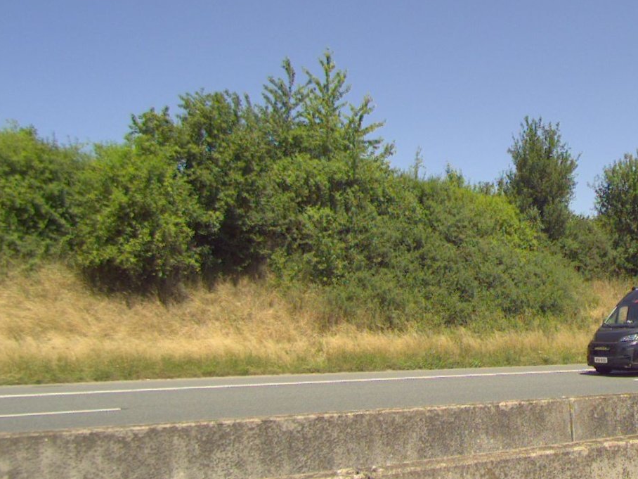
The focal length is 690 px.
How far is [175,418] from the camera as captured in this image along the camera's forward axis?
10296mm

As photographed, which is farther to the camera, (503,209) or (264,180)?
(503,209)

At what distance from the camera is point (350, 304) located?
85.3ft

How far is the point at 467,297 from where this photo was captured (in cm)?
2756

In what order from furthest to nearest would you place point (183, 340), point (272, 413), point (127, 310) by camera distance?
point (127, 310) > point (183, 340) > point (272, 413)

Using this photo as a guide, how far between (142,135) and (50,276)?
6.16 m

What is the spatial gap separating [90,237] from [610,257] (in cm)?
2529

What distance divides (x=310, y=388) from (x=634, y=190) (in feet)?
91.2

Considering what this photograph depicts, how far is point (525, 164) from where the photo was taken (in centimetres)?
3695

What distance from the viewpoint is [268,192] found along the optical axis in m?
28.9

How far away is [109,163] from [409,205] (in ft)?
38.4

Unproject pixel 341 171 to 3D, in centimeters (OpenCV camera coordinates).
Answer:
(99, -262, 2895)

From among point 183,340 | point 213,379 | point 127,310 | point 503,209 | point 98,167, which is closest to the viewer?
point 213,379

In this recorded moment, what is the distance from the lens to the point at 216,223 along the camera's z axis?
27154 millimetres

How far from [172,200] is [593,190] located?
24.8 meters

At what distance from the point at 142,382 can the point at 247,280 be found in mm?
10750

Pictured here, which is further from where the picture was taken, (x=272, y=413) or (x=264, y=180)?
(x=264, y=180)

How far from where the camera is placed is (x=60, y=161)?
27.2 metres

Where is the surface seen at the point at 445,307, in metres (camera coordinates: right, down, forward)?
(4.94, 2.56, 26.78)

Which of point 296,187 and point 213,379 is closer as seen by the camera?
point 213,379

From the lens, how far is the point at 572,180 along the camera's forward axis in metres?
35.7

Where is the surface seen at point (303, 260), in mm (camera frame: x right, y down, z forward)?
(-536, 787, 27490)

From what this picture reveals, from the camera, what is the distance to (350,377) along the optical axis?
17.2 m
